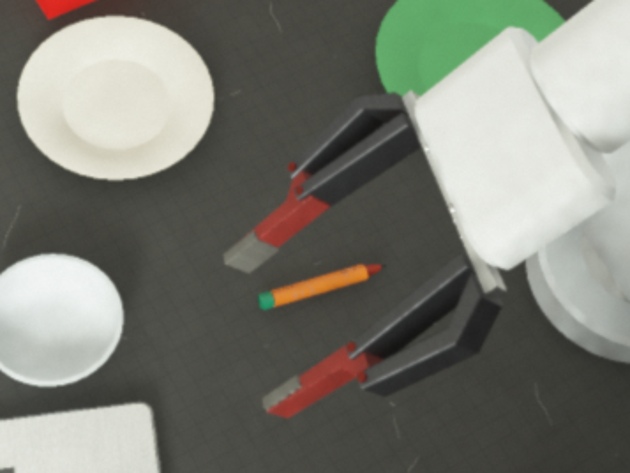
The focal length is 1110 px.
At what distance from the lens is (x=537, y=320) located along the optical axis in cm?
80.5

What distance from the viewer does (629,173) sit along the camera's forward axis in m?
0.713

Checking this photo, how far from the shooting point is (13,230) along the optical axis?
783mm

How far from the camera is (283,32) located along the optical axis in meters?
0.894

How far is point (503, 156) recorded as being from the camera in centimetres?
44.8

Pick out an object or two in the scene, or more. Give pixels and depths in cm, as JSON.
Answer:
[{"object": "marker", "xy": [316, 285], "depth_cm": 78.3}, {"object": "plate", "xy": [115, 97], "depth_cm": 84.0}]

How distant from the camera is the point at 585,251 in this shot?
31.06 inches

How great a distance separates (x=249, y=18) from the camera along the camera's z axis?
35.27 inches
